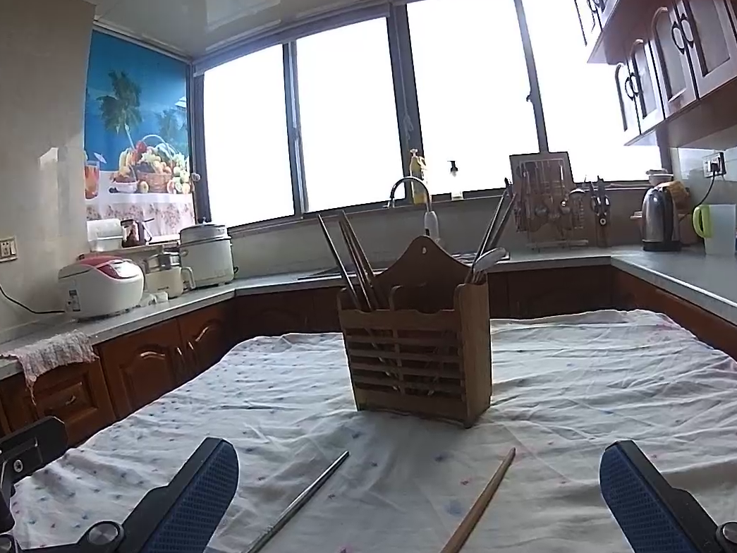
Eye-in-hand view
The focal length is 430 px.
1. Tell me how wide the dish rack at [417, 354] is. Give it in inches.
That'd be about 6.0 in.
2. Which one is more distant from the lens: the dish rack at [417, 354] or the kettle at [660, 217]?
The kettle is the more distant one.
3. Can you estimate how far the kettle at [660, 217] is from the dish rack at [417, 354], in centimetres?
Around 128.6 cm.
